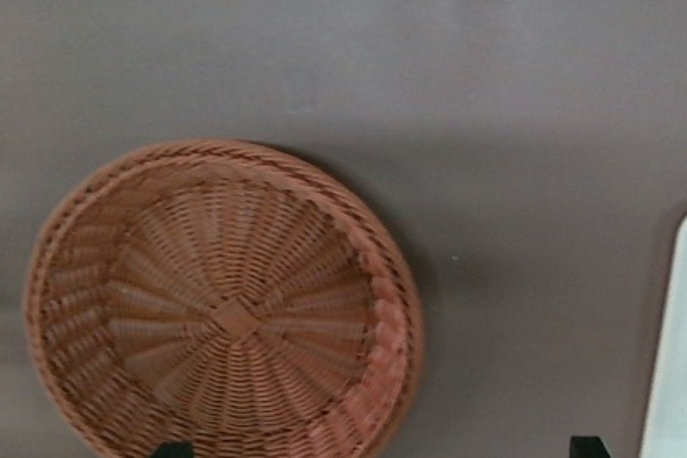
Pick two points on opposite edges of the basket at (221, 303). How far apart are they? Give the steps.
Actual size ~ 29.3 cm
Edge pixels: (37, 246), (413, 393)
Apparent size = sqrt((413 - 37)**2 + (393 - 246)**2) = 404 px
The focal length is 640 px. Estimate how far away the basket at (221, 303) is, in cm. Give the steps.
Depth = focal length * actual size / apparent size = 640 * 29.3 / 404 = 46.4 cm
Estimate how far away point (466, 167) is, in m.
0.495
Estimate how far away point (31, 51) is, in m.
0.478
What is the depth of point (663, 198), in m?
0.499
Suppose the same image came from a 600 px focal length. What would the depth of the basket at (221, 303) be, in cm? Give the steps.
Depth = focal length * actual size / apparent size = 600 * 29.3 / 404 = 43.5 cm
